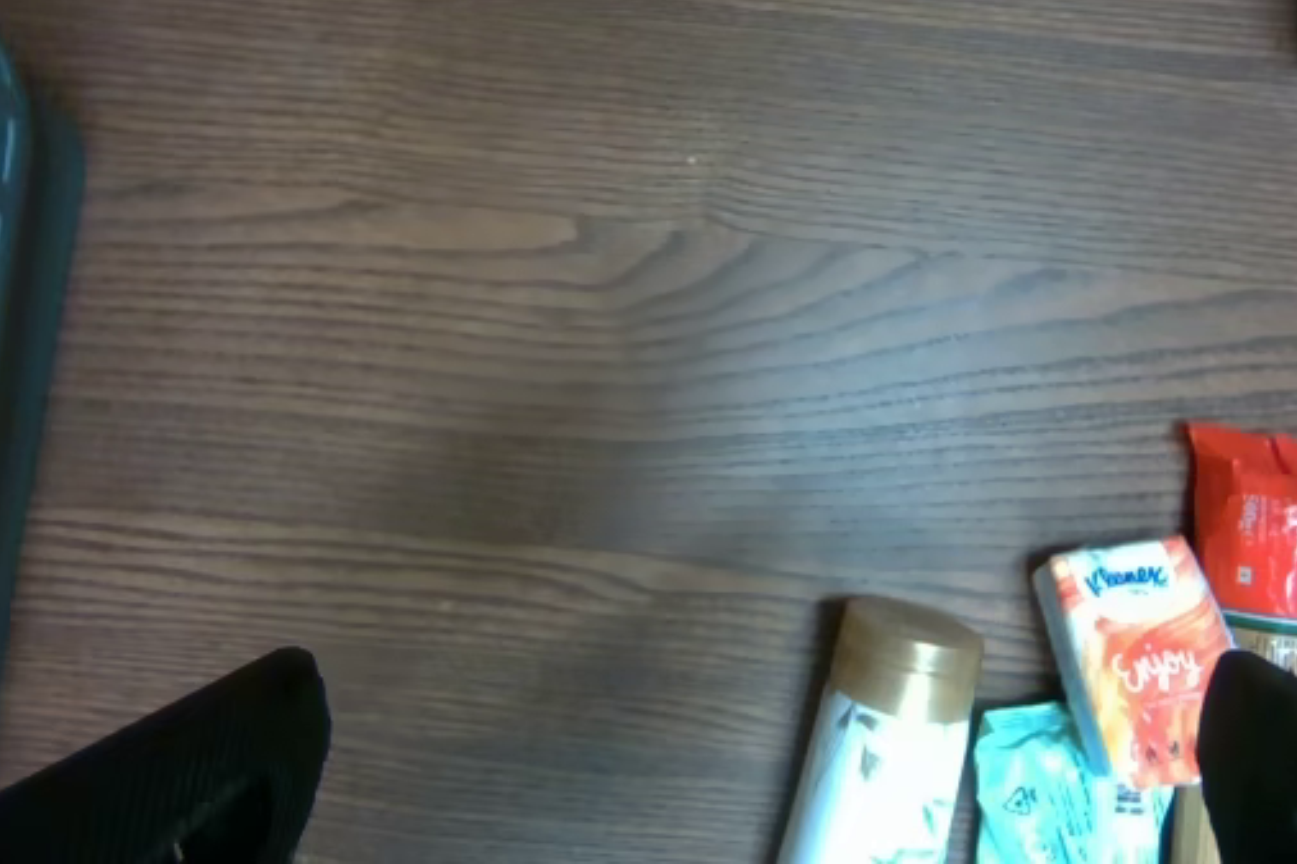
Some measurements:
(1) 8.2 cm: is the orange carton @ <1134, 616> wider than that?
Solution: No.
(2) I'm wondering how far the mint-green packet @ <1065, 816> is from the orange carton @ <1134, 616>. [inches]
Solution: I'd say 2.8 in.
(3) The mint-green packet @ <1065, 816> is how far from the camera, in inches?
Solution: It's about 11.0 in away.
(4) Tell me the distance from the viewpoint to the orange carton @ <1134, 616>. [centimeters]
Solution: The camera is 27.9 cm from the orange carton @ <1134, 616>.
